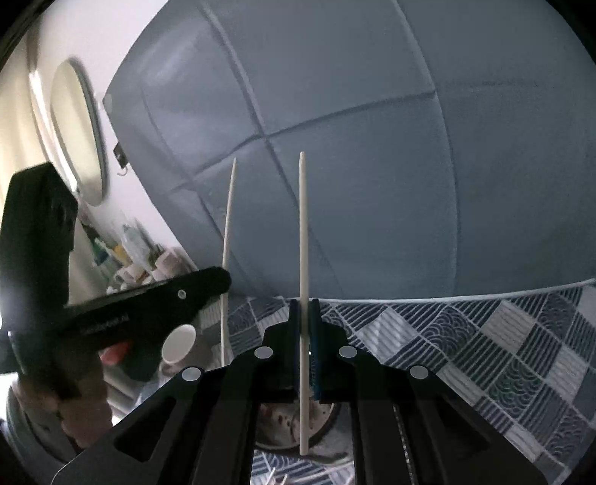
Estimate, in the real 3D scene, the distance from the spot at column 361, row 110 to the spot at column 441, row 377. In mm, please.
roughly 351 mm
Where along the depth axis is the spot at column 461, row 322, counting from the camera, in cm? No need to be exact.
roughly 28 cm
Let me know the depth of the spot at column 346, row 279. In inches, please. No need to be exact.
roughly 15 in
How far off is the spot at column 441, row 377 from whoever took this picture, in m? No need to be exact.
roughly 0.24 m
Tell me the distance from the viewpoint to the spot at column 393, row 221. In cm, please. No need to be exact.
roughly 28 cm
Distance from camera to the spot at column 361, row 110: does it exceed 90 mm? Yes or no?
yes
